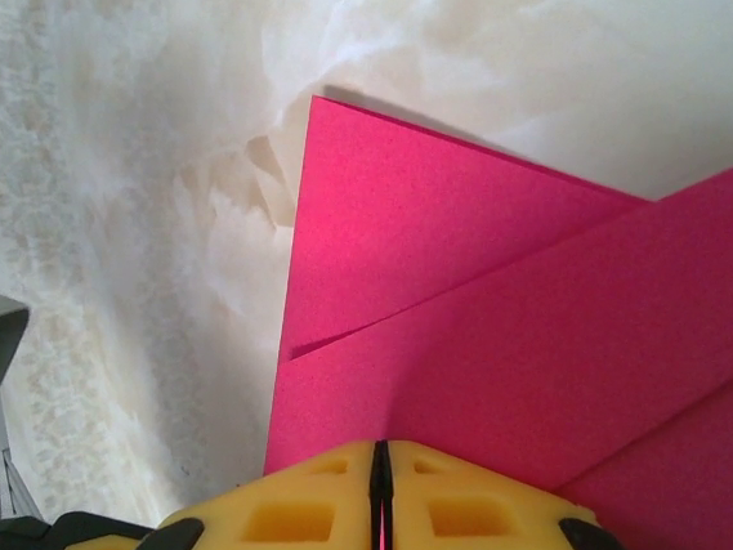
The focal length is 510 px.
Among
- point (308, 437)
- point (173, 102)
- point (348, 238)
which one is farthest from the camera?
point (173, 102)

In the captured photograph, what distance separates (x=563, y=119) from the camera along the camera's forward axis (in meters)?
0.064

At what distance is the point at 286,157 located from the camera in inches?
4.21

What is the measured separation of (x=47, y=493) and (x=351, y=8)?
455 millimetres

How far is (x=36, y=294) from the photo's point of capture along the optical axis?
0.312 metres

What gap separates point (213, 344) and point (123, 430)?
11.2cm

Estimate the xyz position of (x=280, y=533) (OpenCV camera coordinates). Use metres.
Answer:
(-0.012, 0.036, 0.070)

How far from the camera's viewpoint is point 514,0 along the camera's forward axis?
0.066 m

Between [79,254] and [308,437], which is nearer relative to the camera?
[308,437]

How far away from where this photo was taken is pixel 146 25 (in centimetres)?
14.5

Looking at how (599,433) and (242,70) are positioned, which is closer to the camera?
(599,433)

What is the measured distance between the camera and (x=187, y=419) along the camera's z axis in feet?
0.555

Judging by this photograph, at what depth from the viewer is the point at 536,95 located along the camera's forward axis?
66 mm

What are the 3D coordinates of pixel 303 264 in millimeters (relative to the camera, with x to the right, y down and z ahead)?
(-13, -2, 107)

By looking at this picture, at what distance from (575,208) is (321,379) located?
6.6cm

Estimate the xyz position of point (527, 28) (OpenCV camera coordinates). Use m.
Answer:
(0.021, -0.032, 0.065)

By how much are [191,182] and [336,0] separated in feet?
0.231

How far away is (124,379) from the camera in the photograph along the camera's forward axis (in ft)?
0.695

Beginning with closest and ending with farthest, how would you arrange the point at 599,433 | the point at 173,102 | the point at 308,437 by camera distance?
the point at 599,433 < the point at 308,437 < the point at 173,102

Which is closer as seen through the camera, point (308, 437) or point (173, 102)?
point (308, 437)

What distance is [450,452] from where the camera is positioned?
0.082m

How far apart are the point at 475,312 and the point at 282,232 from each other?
5.4cm

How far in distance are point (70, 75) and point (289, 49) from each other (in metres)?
0.147
